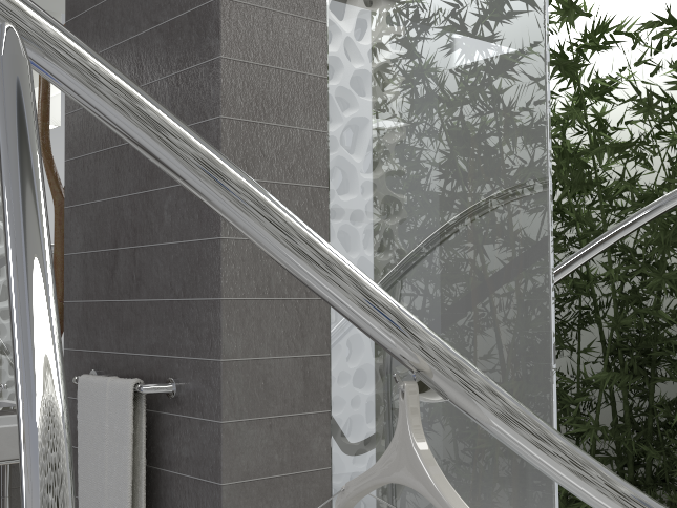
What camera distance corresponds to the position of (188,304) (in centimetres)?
212

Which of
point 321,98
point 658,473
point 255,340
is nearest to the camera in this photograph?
point 255,340

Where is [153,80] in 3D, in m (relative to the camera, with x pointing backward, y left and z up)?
(-2.27, 0.45, 0.42)

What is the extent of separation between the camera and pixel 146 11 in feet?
7.57

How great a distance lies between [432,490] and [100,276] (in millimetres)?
1550

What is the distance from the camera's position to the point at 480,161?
261cm

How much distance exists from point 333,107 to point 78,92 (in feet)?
4.21

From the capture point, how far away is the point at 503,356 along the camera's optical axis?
2.63m

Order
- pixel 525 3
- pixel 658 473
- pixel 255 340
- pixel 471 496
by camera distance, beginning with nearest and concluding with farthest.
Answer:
pixel 255 340
pixel 471 496
pixel 525 3
pixel 658 473

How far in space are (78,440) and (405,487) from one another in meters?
0.84

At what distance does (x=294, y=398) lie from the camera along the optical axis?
2138 mm

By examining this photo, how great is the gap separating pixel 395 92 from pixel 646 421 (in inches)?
141

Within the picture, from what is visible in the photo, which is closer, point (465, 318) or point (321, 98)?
point (321, 98)

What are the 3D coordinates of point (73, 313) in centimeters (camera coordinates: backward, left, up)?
(-257, 73, -16)

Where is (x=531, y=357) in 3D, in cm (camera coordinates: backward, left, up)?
(-272, -56, -30)

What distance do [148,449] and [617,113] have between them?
459 cm

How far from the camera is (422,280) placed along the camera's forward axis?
95.8 inches

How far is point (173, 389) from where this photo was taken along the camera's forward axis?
2132 millimetres

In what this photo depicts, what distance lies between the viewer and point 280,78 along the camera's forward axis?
2155 mm

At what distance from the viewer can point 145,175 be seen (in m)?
2.29

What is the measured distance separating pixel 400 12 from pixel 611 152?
258 centimetres

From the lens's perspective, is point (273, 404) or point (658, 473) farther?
point (658, 473)

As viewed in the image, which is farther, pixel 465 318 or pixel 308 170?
pixel 465 318
